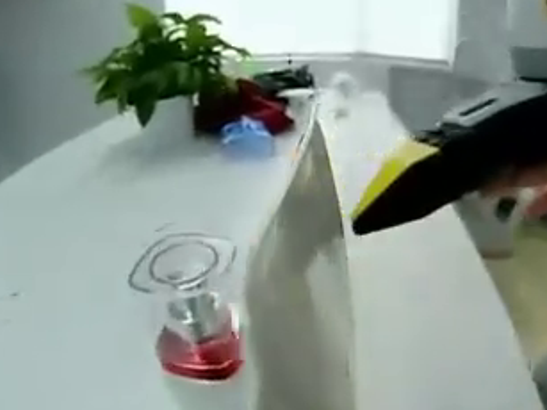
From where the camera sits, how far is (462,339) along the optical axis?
29.7 centimetres

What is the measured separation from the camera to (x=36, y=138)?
237.5 cm

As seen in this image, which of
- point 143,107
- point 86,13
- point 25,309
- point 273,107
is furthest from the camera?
point 86,13

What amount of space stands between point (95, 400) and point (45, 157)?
107.4 cm

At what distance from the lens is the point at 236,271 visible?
0.417m

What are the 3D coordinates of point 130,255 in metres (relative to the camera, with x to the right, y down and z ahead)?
(-0.186, 0.060, 0.465)

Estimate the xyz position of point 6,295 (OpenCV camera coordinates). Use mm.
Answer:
(-364, 98, 407)

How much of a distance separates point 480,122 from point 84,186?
2.555ft

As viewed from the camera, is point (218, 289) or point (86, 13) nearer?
point (218, 289)

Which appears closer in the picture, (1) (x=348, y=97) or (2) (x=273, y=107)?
(2) (x=273, y=107)

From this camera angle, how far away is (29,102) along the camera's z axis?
7.366ft

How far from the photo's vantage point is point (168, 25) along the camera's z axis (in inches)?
34.31

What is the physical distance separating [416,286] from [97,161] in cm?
84.4

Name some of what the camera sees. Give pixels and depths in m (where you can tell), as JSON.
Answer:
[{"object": "white tube", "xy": [302, 327]}, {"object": "counter", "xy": [11, 384], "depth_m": 0.272}, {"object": "small bottle", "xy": [193, 314], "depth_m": 0.138}]

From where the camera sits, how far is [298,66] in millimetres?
1536

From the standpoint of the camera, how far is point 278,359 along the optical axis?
6.9cm

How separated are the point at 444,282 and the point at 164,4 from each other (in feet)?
7.345

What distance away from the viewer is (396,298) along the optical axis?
35.7cm
